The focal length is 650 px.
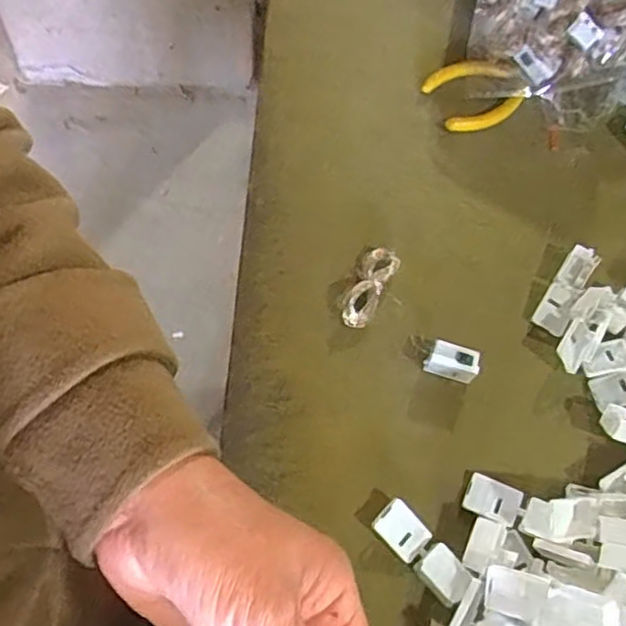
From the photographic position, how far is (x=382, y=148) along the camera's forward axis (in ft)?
1.358

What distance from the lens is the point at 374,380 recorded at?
0.352m

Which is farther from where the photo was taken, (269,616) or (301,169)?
(301,169)

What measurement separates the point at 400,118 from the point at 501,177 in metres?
0.075

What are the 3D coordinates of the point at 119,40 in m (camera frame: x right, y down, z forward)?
(-0.341, -0.478, 1.160)

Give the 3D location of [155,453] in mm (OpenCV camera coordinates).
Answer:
(-56, 50, 230)

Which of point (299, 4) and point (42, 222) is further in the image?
point (299, 4)

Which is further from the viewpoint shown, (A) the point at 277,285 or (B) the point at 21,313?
(A) the point at 277,285

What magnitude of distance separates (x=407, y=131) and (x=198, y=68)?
0.901m

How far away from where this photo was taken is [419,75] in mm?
436

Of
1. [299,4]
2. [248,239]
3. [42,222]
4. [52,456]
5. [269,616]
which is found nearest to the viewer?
[269,616]

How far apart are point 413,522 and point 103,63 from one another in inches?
44.70

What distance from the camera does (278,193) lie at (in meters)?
0.399

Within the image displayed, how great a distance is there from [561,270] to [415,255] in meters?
0.084

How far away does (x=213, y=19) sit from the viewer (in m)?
1.107

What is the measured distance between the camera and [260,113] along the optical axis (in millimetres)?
417

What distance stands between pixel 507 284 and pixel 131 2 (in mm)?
955

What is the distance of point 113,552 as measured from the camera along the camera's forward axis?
237mm

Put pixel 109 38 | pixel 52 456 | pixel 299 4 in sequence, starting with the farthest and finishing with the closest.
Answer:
pixel 109 38
pixel 299 4
pixel 52 456

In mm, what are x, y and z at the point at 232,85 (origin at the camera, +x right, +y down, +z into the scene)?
(-153, -432, 1252)

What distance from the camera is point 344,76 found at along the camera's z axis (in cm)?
43.9

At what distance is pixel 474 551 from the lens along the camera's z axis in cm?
30.6

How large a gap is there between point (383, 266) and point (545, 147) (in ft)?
0.472
